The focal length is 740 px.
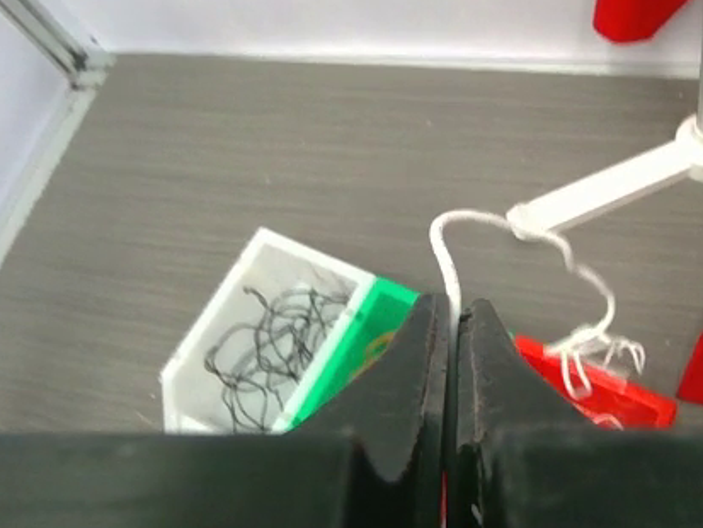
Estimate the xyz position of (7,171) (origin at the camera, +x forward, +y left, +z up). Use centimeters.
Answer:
(94.6, 40.6, 11.3)

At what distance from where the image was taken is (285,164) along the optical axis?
30.20 inches

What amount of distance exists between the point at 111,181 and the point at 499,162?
425 mm

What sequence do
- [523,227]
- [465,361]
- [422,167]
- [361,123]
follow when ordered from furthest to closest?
[361,123] > [422,167] > [523,227] > [465,361]

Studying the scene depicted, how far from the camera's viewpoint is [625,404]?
0.489m

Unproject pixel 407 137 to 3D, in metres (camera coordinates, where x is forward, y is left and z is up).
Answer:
(0.732, -0.058, 0.127)

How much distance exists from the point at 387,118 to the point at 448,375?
67.0cm

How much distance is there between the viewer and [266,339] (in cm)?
66.2

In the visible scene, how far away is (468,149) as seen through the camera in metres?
0.699

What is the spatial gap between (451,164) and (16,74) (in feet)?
1.842

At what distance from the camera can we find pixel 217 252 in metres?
0.746

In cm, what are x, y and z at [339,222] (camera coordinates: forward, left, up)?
(71.2, 0.9, 4.0)

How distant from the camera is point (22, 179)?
2.940 feet

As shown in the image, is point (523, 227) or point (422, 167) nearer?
point (523, 227)

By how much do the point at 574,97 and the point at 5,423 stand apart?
0.613 m

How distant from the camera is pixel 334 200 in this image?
2.384 ft

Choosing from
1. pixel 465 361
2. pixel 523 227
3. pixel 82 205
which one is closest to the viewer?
pixel 465 361

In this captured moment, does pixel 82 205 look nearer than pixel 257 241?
No

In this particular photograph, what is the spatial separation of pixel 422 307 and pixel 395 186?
22.86 inches

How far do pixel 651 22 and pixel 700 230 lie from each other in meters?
0.184

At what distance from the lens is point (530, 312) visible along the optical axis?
1.987ft

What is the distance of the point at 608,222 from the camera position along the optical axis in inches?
24.22

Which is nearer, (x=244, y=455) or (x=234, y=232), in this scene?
(x=244, y=455)
